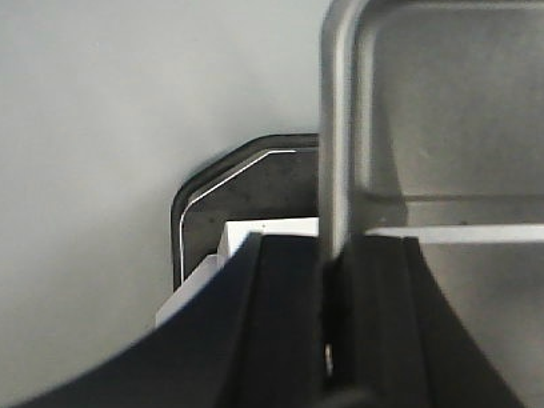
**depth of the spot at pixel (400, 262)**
0.108 m

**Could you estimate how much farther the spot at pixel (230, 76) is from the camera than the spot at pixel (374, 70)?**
0.790 m

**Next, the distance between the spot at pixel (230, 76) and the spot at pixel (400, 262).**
0.849 m

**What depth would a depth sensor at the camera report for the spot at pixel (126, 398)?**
0.072 m

